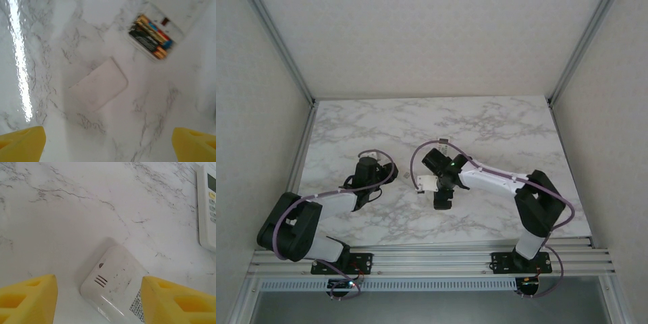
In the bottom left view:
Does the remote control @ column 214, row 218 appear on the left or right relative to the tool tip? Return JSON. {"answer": "right"}
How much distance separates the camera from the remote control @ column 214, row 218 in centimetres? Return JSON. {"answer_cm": 24}
